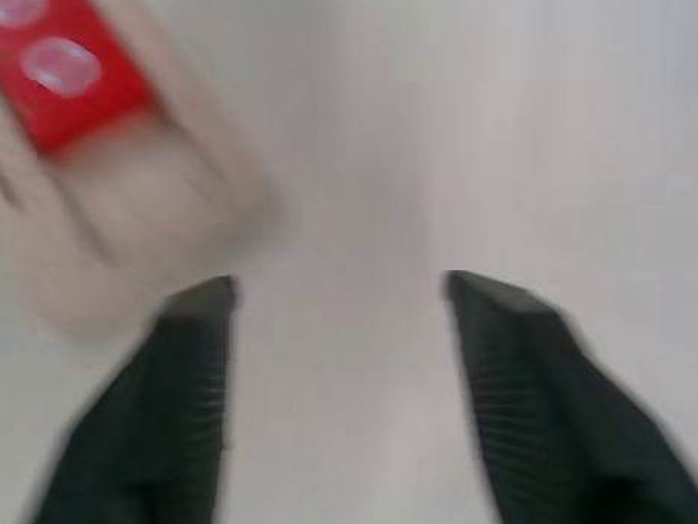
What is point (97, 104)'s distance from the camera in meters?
0.148

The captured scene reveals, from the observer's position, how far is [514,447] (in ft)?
0.245

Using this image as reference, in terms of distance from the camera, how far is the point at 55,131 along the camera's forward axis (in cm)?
14.4

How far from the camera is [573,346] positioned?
74 mm

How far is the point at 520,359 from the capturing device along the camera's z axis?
0.073m

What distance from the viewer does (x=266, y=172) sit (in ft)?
0.517

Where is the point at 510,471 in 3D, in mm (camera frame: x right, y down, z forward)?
(20, 26, 76)

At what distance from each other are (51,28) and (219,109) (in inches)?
1.93

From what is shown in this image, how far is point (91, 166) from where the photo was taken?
15.2 cm

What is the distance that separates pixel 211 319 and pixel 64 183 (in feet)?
0.304

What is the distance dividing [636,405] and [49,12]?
16.4 centimetres

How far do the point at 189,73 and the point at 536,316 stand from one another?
0.413ft

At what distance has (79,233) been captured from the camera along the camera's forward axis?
147mm

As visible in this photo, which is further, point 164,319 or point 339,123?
point 339,123

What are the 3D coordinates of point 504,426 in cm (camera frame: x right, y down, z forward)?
(2.0, 2.1, 7.8)

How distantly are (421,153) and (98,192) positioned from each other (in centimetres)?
8.8

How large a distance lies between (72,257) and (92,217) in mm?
12

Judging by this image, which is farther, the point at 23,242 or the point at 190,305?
the point at 23,242

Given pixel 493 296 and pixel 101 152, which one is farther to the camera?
pixel 101 152

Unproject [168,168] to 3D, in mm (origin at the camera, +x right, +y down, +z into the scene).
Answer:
(-49, -25, 156)

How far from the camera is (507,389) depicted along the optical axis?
7.7 centimetres
